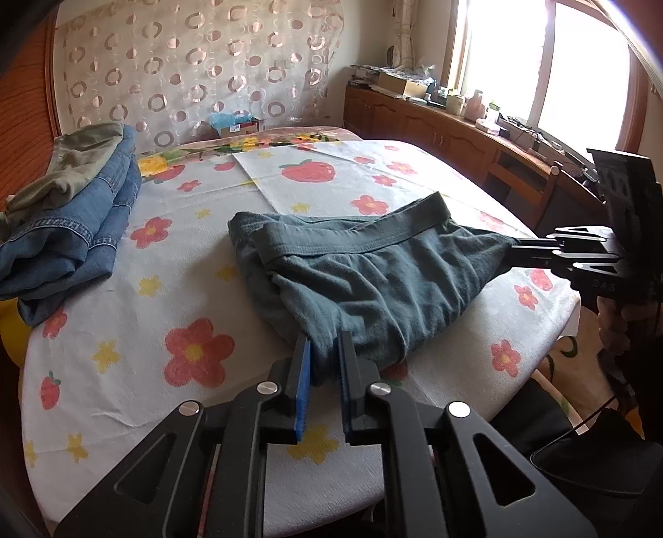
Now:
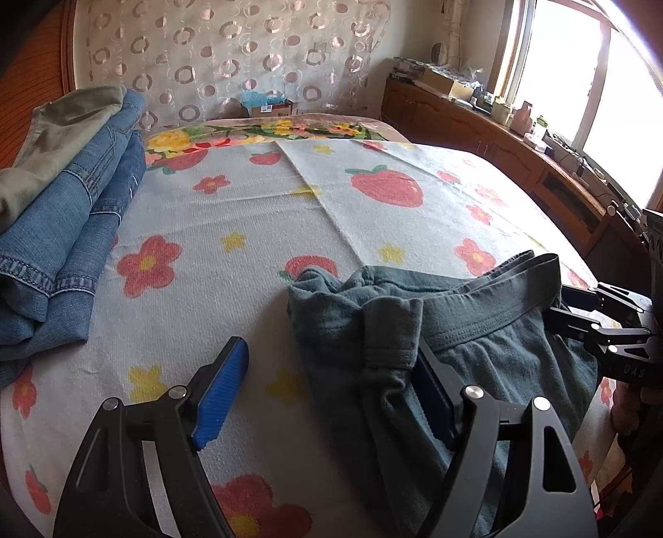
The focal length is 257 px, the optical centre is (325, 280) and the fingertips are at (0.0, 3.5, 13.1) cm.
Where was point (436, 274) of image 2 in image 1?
[330, 215]
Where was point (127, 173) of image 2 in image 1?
[131, 182]
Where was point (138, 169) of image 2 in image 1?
[137, 181]
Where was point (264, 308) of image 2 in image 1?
[219, 240]
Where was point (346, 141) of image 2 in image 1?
[285, 147]
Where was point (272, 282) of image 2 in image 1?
[224, 228]
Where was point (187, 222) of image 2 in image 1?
[174, 207]
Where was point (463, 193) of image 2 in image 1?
[373, 169]
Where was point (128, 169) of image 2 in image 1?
[131, 180]
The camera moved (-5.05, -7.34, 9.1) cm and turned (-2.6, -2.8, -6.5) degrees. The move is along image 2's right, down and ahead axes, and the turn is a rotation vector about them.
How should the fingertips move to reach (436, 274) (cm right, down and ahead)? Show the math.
Match in image 1: (330, 215)
Lens distortion: too large to triangulate
Depth ≈ 16.7 cm
Right of the camera ≈ 7.7 cm
Down from the camera ≈ -0.4 cm
Offset = (right, down, depth) - fingertips = (7.7, -0.4, 16.7) - (0.0, 3.5, 13.1) = (7.7, -3.9, 3.6) cm
Between the fingers? no
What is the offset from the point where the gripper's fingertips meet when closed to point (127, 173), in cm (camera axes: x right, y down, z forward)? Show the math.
Match in image 1: (131, 182)
Lens distortion: too large to triangulate
Depth ≈ 16.6 cm
Right of the camera ≈ -18.0 cm
Down from the camera ≈ -9.7 cm
Offset = (right, down, depth) - fingertips = (-18.0, -9.7, 16.6) - (0.0, 3.5, 13.1) = (-18.0, -13.2, 3.5) cm
Between the fingers? no
